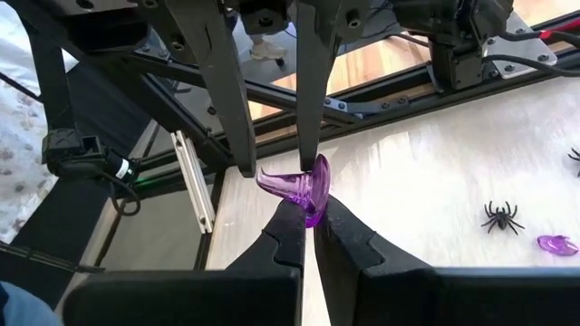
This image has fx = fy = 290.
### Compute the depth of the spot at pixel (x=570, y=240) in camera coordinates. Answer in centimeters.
23.3

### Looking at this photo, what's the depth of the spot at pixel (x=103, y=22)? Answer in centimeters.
14.1

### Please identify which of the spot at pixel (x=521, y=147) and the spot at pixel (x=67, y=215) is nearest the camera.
spot at pixel (x=521, y=147)

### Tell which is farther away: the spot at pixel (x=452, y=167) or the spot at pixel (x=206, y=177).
spot at pixel (x=206, y=177)

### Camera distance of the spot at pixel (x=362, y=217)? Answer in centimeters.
32.8

